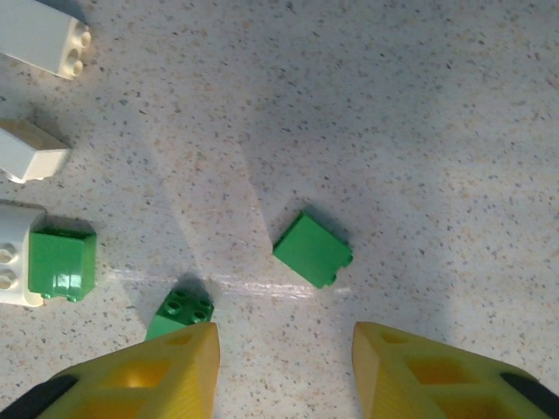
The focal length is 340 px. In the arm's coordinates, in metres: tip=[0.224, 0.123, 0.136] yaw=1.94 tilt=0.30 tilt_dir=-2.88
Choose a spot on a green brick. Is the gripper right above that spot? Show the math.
Green brick: at (314, 250)
Going straight down, the gripper lands at: (278, 239)
Offset right in the image ≈ 0.021 m
Offset up in the image ≈ -0.007 m
Image right, in the arm's axes = (cos(yaw), sin(yaw)) = (cos(1.94), sin(1.94)) = (-0.361, 0.933)
Image up, in the arm's axes = (-sin(yaw), cos(yaw)) = (-0.933, -0.361)
Move = offset right × image right + offset up × image up = 0.021 × (-0.361, 0.933) + (-0.007) × (-0.933, -0.361) = (-0.001, 0.022) m
Target = tip + move = (0.224, 0.123) + (-0.001, 0.022) = (0.223, 0.145) m
Distance to move = √((-0.001)² + 0.022²) = 0.022 m
Lined up (within 0.02 m)? 0.022 ≥ 0.02, so no
